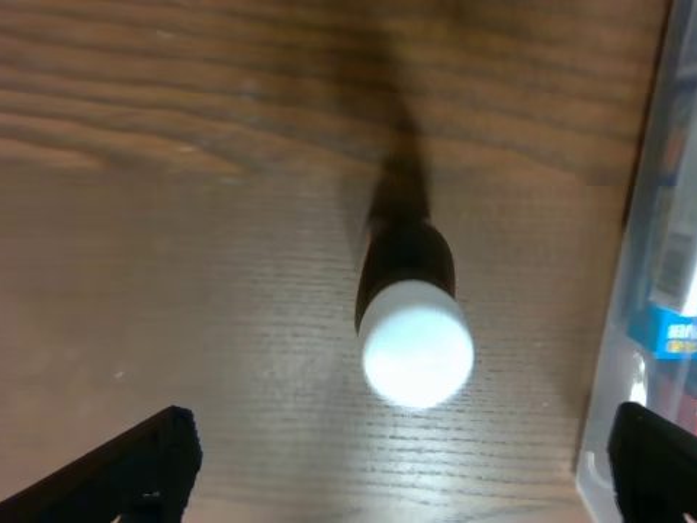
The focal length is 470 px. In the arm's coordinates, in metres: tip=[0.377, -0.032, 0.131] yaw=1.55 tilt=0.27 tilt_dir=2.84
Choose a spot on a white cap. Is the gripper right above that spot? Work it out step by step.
White cap: pixel (416, 340)
Going straight down, the gripper lands at: (381, 373)
Error right in the picture ≈ 0.009 m
Error up in the picture ≈ 0.009 m
Picture right, in the arm's axes = (cos(yaw), sin(yaw)) = (cos(1.55), sin(1.55)) = (0.021, 1.000)
Picture up, in the arm's axes = (-sin(yaw), cos(yaw)) = (-1.000, 0.021)
Move = error right × picture right + error up × picture up = 0.009 × (0.021, 1.000) + 0.009 × (-1.000, 0.021) = (-0.009, 0.009) m
New position = tip + move = (0.377, -0.032) + (-0.009, 0.009) = (0.368, -0.023) m
Distance to move = √((-0.009)² + 0.009²) = 0.013 m
Lined up (within 0.02 m)? 0.013 < 0.02, so yes
